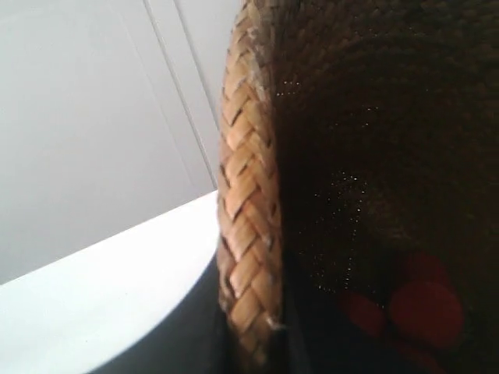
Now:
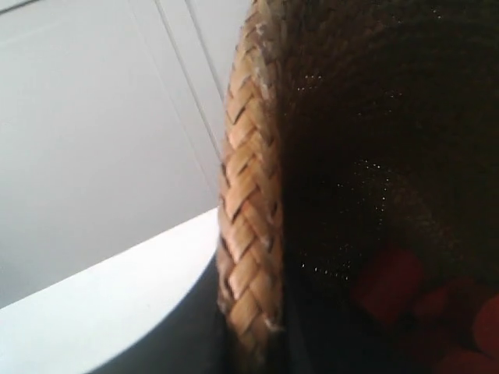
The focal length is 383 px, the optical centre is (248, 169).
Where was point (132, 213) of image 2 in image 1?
[108, 207]
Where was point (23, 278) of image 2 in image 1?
out of view
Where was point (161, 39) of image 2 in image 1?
[141, 25]
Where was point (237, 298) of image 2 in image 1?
moved
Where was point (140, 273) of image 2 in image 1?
[116, 269]
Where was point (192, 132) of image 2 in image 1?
[172, 123]
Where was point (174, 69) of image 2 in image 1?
[154, 57]
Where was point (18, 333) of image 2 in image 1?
out of view
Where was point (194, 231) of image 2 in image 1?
[173, 225]
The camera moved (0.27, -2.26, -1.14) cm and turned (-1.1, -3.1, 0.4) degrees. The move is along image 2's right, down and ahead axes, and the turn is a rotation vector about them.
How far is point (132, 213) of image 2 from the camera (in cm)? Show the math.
Match in image 1: (108, 207)
Lens distortion: small
Corrected for the turn = (108, 207) rotated by (1.1, 3.1, -0.4) degrees = (132, 200)
Parallax in y = 200 − 213 = -13 px
Pixels from centre = 200 − 169 = 31 px
Depth = (focal length × move down − pixels from centre × move ahead) ÷ parallax = (383 × (-2.26) − 31 × (-1.14)) ÷ (-13) = (-865.58 − (-35.34)) ÷ (-13) = -830.24 ÷ (-13) = 63.9 cm
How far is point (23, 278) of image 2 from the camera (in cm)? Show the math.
Match in image 1: out of view, so can't triangulate
Depth ≈ 62.2 cm
